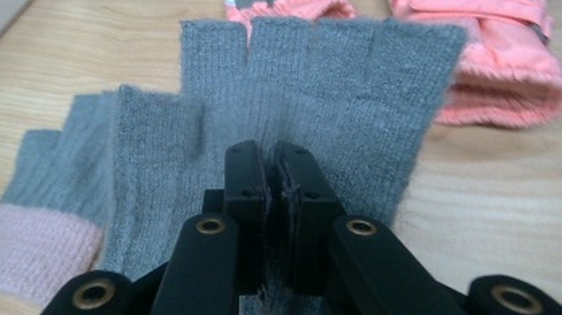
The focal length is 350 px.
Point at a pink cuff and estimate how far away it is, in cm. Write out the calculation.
Position in the image: (33, 249)
Edges: (15, 295), (36, 208)
Size in the image = √((36 - 15)² + (295 - 208)²) = 89 px
Real size ≈ 5.1 cm
Depth = focal length × real size / size in the image = 350 × 5.1 / 89 = 20.1 cm
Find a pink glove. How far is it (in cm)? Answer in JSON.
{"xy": [509, 91], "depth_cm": 19.0}
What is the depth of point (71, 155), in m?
0.243
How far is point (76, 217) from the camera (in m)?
0.213
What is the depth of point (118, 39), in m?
0.327
